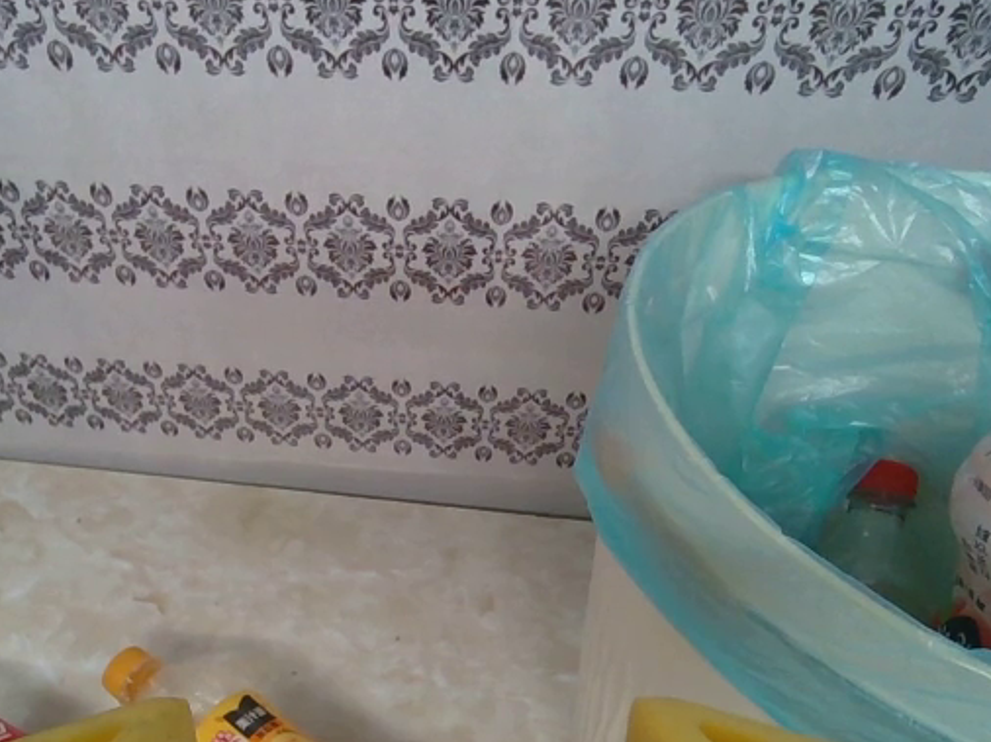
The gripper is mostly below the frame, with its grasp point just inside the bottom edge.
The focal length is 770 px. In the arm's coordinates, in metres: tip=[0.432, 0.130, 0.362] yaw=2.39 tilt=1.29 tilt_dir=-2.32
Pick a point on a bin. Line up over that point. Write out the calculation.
Bin: pixel (655, 535)
Spot straight below the gripper: below the image
Gap right in the image ≈ 0.069 m
Gap up in the image ≈ 0.102 m
Image right, in the arm's axes = (cos(yaw), sin(yaw)) = (cos(2.39), sin(2.39)) = (-0.731, 0.683)
Image up, in the arm's axes = (-sin(yaw), cos(yaw)) = (-0.683, -0.731)
Move = gap right × image right + gap up × image up = 0.069 × (-0.731, 0.683) + 0.102 × (-0.683, -0.731) = (-0.120, -0.027) m
Target = tip + move = (0.432, 0.130) + (-0.120, -0.027) = (0.312, 0.103) m
Length of the move = √((-0.120)² + (-0.027)²) = 0.123 m
Lined up to begin with (within 0.02 m)? 0.123 ≥ 0.02, so no
